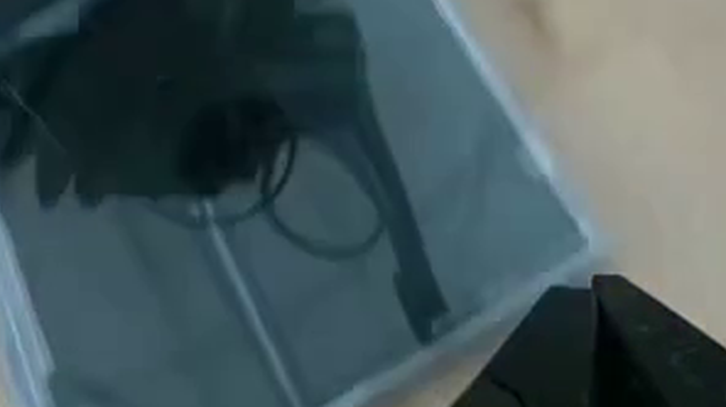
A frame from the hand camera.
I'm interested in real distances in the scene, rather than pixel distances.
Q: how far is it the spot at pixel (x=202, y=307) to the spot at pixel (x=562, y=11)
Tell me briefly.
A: I get 11.5 cm.
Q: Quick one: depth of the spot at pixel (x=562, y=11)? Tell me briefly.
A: Roughly 19.4 cm from the viewpoint.
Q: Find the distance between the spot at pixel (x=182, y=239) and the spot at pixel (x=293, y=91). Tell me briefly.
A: approx 4.6 cm
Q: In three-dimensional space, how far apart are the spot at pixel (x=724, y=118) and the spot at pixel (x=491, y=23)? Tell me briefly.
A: Estimated: 6.4 cm.
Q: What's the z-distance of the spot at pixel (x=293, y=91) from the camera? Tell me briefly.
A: Looks like 21.0 cm.
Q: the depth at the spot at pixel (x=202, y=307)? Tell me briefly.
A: Roughly 20.3 cm from the viewpoint.
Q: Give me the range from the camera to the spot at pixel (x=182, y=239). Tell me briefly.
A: Close to 21.0 cm.
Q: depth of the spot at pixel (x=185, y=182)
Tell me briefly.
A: About 21.4 cm from the camera.
